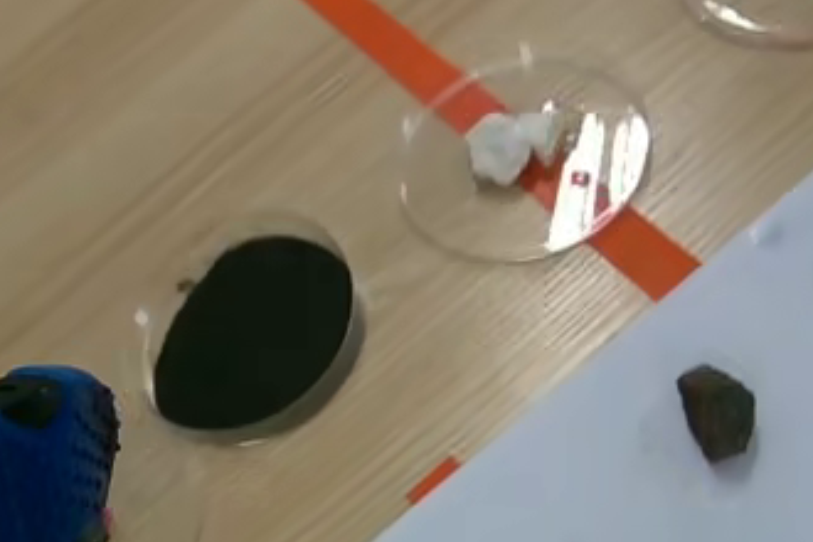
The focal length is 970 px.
If one arm comes in from the left edge of the photo and another from the right, which arm is farther from the dark stone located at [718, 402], right or left?
A) right
B) left

B) left

Which way should I slide the picture under the crop box to centre the dark stone, right or left?
A) left
B) right

A) left

